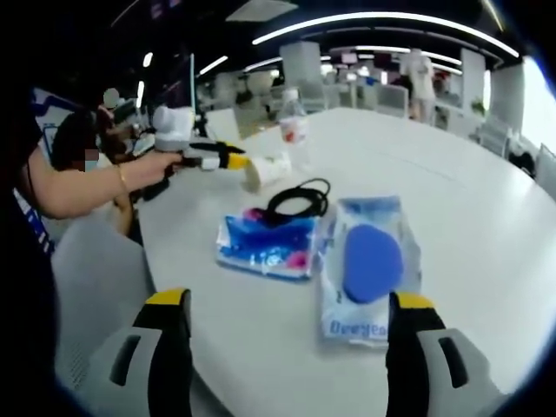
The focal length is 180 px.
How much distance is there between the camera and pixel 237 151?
0.348 m

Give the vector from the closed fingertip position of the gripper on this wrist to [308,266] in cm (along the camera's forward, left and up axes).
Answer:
(7.8, -1.4, -0.8)

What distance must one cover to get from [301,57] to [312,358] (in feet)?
19.133

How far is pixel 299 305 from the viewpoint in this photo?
18.4 cm

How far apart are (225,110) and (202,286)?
2059 mm

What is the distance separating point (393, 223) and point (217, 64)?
19.164 feet

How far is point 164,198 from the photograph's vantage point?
16.64 inches

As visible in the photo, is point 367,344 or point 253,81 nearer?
point 367,344

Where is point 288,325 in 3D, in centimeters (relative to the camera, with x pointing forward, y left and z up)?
(16.7, -0.2, -11.9)

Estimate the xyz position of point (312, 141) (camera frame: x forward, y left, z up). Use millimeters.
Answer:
(549, -80, 223)

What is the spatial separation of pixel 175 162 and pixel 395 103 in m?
2.372

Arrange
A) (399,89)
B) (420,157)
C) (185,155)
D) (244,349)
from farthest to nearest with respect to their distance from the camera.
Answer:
(399,89) → (420,157) → (185,155) → (244,349)

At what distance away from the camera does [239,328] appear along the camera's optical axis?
168 mm

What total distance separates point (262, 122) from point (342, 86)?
6.647 feet

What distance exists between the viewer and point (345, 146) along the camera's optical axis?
0.490 metres

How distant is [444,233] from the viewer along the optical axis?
8.39 inches

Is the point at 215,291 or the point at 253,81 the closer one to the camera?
the point at 215,291

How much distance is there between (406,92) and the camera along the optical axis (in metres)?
1.446

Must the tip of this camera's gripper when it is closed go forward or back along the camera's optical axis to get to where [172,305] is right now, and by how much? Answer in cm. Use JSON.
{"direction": "back", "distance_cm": 5.3}

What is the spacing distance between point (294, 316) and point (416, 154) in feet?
1.710

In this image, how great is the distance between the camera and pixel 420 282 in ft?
0.510

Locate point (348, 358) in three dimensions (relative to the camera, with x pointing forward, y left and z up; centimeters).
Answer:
(12.9, -6.0, -14.2)

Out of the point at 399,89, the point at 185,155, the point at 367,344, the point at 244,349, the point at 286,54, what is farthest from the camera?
the point at 286,54

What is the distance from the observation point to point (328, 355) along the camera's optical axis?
135 millimetres

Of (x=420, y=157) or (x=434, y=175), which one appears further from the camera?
(x=420, y=157)

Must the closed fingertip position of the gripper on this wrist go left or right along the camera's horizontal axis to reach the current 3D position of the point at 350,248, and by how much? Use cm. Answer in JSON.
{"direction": "right", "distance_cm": 6.8}

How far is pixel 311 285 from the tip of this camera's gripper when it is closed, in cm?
8.1
